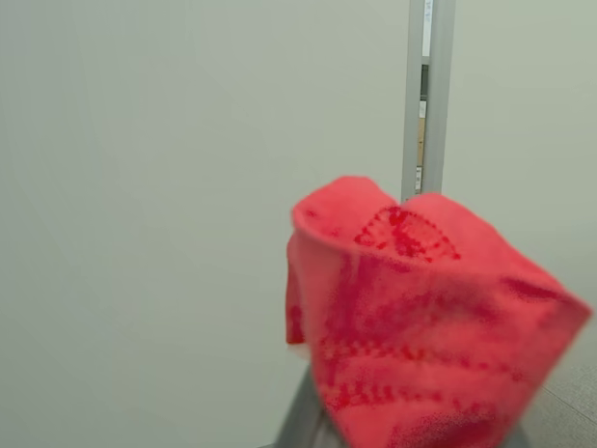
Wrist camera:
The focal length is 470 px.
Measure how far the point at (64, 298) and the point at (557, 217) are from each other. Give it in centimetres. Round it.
90 cm
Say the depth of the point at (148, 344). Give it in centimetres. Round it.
75 cm
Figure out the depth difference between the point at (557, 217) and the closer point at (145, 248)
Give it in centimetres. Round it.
22 cm
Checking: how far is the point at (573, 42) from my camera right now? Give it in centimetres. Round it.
85 cm
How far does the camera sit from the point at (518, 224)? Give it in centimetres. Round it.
91 cm
